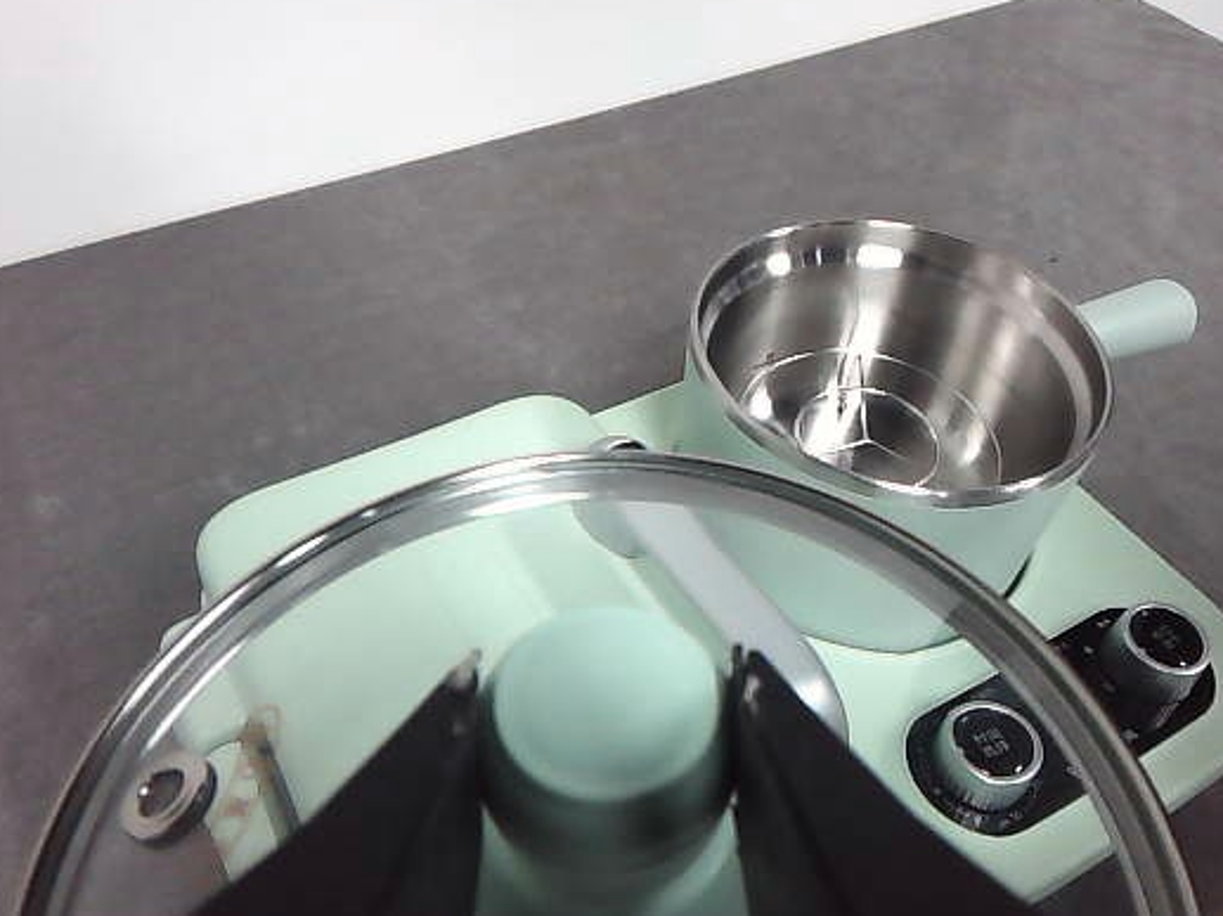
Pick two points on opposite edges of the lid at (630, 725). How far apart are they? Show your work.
True size ≈ 14.9 cm
Opposite edges: (107, 721), (1112, 730)
Apparent size = √((1112 − 107)² + (730 − 721)²) = 1005 px
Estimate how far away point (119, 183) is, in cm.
63.9
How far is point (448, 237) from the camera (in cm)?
67.3
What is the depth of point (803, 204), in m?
0.72
